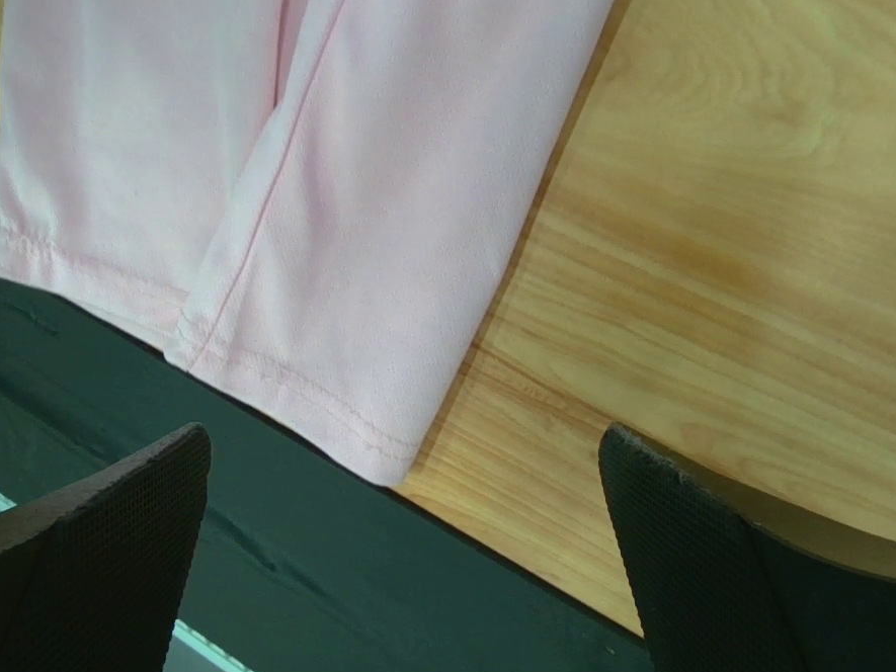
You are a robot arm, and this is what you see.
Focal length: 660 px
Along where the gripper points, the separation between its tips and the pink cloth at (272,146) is 12.7 cm.
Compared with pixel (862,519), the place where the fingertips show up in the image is higher.
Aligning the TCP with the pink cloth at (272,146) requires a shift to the left.
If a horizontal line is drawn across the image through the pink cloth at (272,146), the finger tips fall below it.
